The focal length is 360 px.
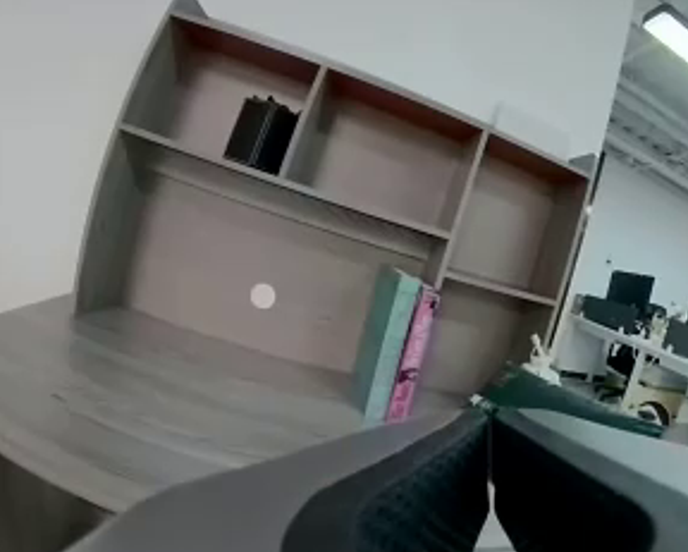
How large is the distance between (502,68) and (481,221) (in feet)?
1.193

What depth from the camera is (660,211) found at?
304.2cm

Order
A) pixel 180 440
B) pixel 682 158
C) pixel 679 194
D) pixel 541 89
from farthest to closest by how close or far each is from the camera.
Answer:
pixel 679 194 → pixel 682 158 → pixel 541 89 → pixel 180 440

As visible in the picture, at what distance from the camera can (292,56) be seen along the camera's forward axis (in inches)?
22.98

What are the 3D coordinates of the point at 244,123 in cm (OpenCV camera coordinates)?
(-18.5, -26.0, 63.5)

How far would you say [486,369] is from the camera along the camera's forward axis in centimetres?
77.9

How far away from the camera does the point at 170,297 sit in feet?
2.533

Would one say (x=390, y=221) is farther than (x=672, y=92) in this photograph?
No

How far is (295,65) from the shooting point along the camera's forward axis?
0.621 metres

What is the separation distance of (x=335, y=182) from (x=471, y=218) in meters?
0.294

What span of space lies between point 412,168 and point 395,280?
10.22 inches

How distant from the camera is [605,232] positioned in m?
3.146

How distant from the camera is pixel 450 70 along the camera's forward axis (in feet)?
2.249

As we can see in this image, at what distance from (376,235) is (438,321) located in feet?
0.750

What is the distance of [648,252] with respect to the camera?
3.117 metres

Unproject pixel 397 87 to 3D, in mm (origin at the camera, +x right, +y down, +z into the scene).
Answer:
(75, -322, 573)

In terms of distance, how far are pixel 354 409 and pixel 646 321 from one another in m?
3.008

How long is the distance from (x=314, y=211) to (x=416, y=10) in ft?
1.610

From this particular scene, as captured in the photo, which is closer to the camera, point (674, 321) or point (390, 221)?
point (390, 221)

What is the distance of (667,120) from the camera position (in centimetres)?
211.7

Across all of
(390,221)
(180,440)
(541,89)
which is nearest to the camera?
(180,440)

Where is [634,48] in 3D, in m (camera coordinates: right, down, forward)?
(1.855, -1.600, 1.620)

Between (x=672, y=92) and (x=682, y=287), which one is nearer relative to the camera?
(x=672, y=92)
